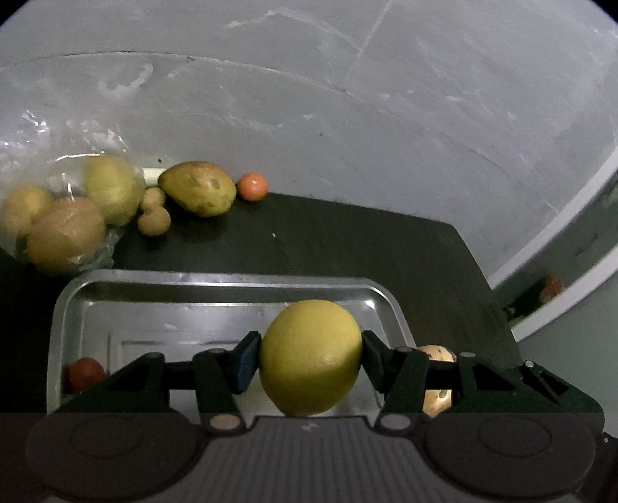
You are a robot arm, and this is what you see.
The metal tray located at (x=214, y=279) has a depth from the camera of 23.0 centimeters.
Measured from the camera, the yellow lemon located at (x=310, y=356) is 12.3 centimeters away.
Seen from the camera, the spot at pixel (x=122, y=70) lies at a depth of 18.0 centimeters.
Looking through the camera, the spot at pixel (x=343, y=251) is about 33.3 centimeters away.
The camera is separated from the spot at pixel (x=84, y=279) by 17.7 centimeters.
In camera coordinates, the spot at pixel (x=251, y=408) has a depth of 19.1 centimeters.
